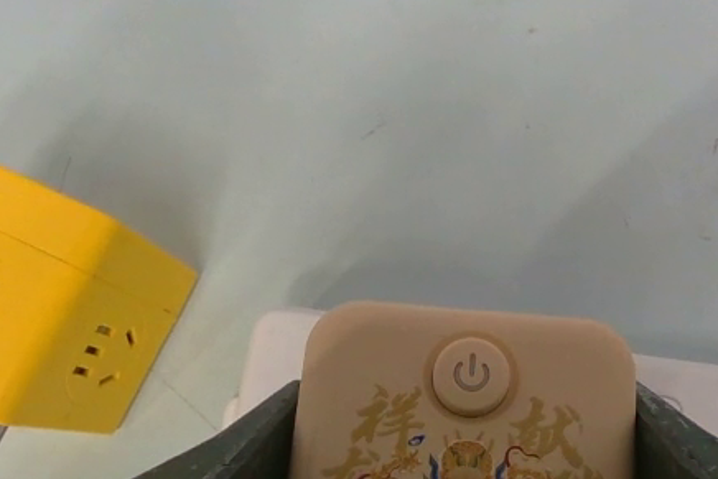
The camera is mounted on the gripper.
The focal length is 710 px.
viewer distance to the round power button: 11 cm
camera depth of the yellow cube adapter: 17 cm
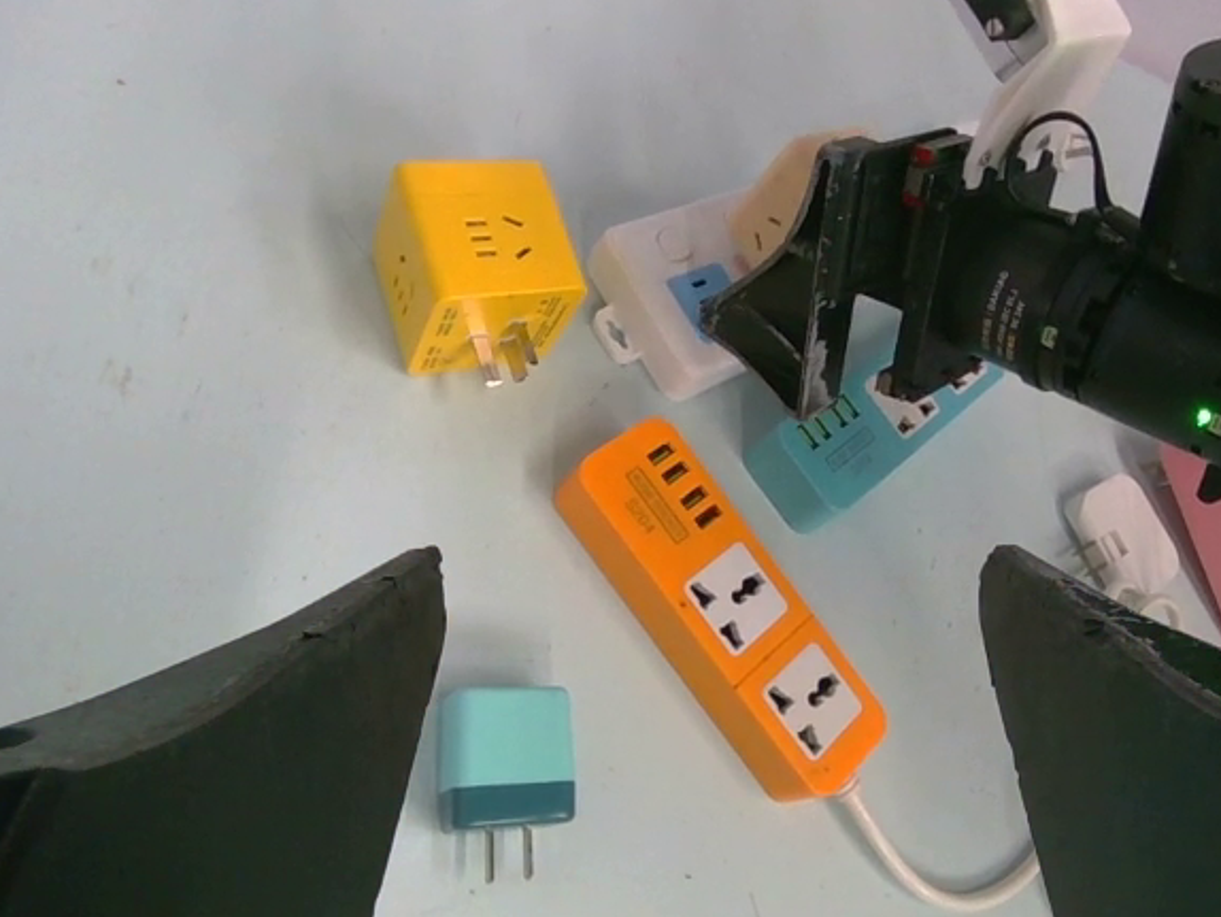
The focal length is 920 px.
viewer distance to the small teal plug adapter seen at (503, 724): 30 cm
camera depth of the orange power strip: 35 cm
